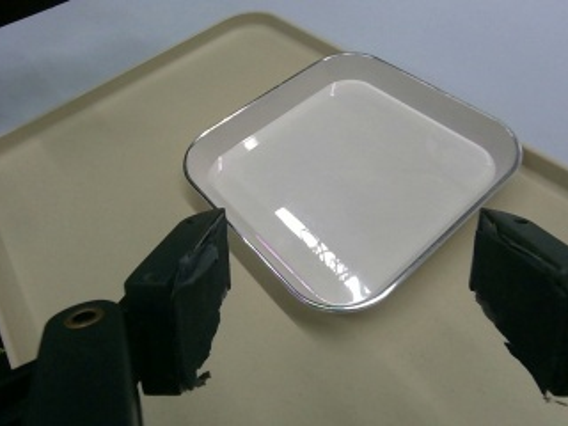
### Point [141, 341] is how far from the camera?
7.2 cm or so.

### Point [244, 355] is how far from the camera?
18.3 cm or so.

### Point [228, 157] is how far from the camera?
26.1 cm or so.

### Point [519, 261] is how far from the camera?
7.4 cm or so.

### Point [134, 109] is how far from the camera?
30.8 cm or so.

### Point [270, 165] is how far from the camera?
24.8 cm or so.

